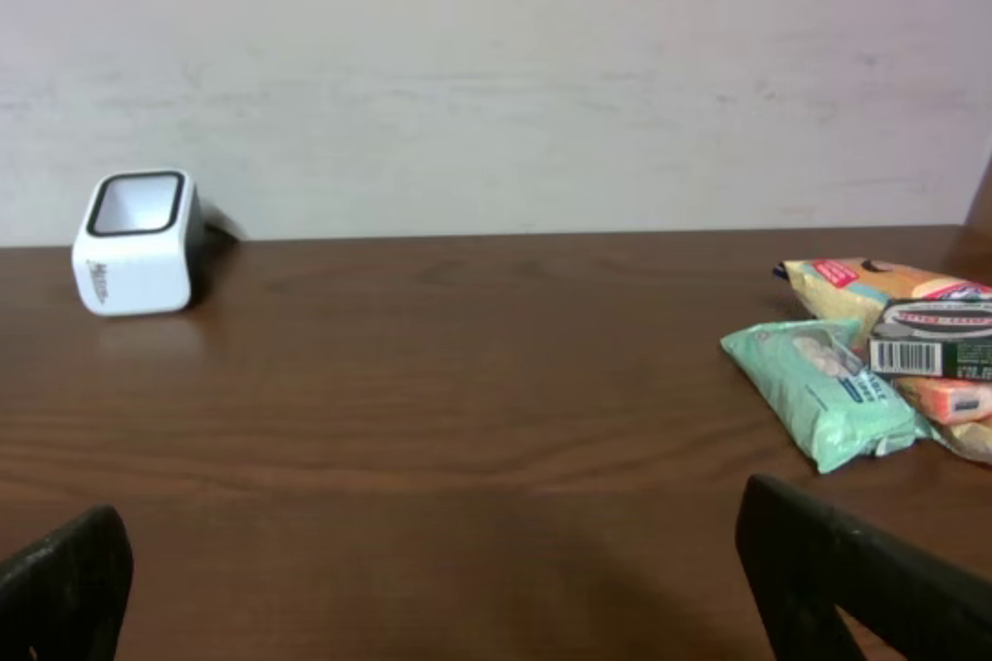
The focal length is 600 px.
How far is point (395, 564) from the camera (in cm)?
28.1
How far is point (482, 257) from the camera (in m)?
0.568
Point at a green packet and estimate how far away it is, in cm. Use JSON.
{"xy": [845, 414], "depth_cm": 32.1}
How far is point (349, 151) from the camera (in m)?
0.569
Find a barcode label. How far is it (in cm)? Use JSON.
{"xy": [897, 357], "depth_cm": 32.8}
